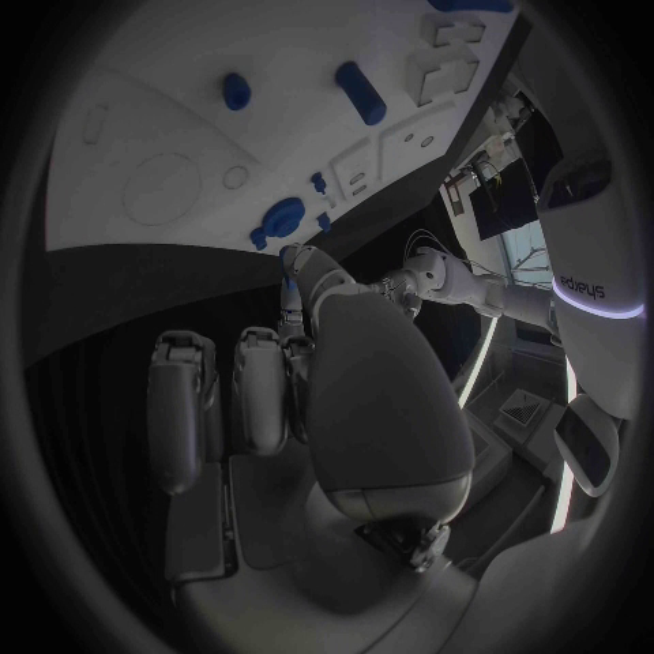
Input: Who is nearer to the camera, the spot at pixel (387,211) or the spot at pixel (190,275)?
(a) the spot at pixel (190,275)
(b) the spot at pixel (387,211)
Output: a
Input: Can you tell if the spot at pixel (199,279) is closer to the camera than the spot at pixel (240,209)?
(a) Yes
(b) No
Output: b
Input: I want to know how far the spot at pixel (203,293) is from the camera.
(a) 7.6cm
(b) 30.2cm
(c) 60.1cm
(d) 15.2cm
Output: b
